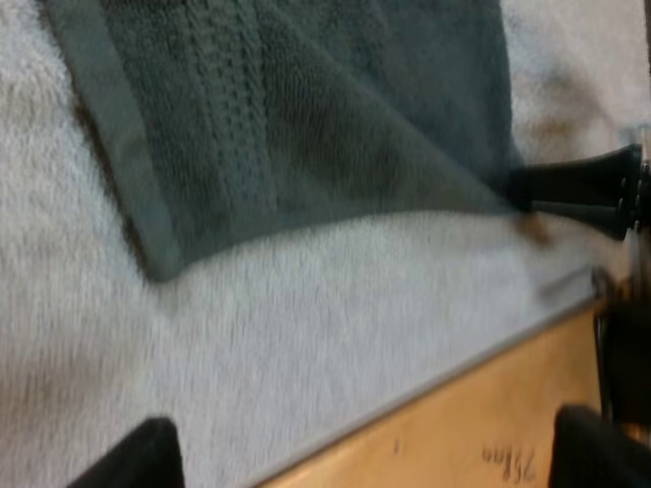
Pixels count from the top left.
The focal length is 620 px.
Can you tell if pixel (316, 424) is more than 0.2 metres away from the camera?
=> Yes.
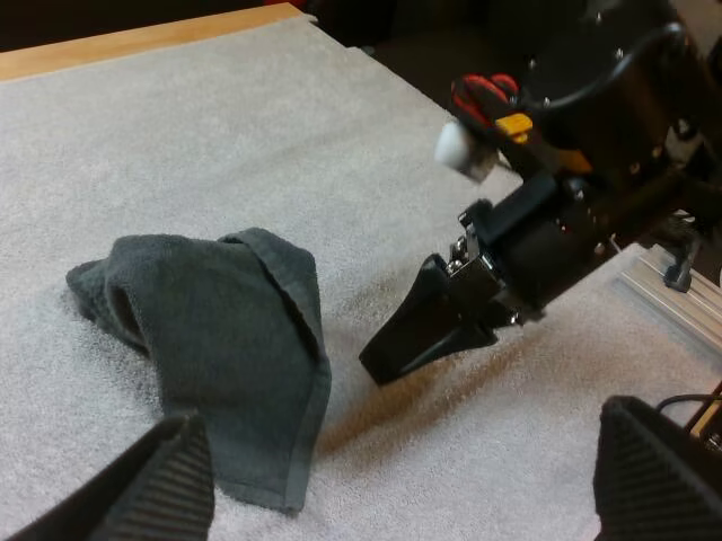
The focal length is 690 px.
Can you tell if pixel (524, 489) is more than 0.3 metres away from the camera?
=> Yes.
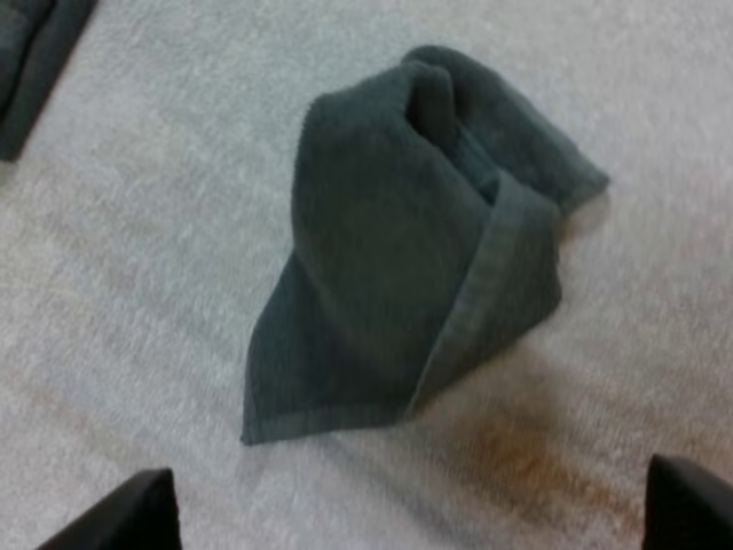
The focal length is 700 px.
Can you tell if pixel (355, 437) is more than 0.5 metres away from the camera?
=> No.
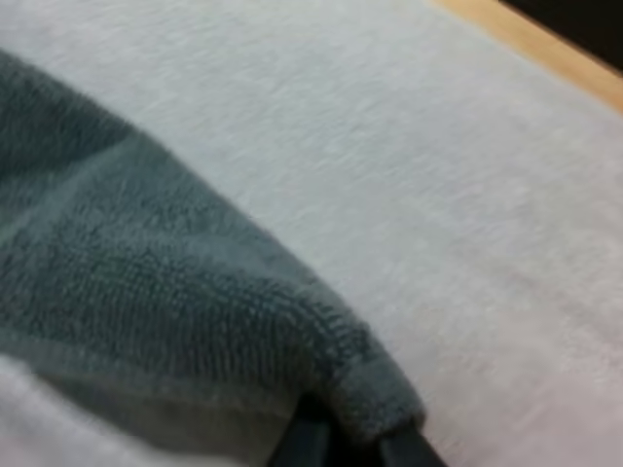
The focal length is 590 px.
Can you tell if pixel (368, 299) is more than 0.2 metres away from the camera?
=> Yes.
